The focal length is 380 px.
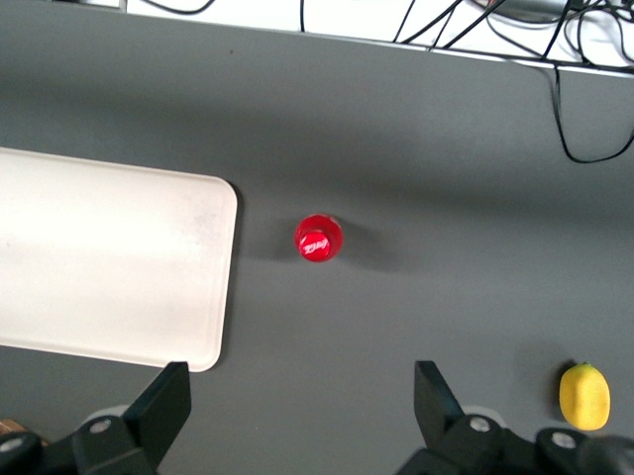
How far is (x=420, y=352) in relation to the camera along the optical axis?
53.1cm

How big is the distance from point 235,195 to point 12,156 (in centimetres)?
30.4

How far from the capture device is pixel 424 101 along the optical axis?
1.657 ft

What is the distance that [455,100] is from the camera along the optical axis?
50.5 cm

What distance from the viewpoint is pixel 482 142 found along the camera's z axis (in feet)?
1.671

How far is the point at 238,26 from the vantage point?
1.631 ft

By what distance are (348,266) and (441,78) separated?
280 mm

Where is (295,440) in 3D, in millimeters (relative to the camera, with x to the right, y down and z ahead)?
(-37, 289, 539)

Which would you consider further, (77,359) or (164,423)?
(77,359)

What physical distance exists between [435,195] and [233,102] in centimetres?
29.7

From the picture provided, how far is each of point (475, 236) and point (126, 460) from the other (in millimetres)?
509

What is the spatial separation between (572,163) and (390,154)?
0.247m

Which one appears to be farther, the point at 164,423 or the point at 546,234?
the point at 546,234

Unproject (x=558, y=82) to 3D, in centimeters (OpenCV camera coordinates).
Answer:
(31.6, -20.8, 50.5)

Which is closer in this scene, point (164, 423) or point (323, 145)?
point (164, 423)

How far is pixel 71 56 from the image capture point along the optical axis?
0.498 m

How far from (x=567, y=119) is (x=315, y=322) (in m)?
0.437

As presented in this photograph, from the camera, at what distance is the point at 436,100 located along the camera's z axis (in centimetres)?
50.5

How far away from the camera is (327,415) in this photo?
1.760 feet

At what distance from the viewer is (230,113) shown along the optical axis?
50.5 cm

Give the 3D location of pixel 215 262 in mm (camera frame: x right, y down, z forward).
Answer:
(-144, 34, 519)
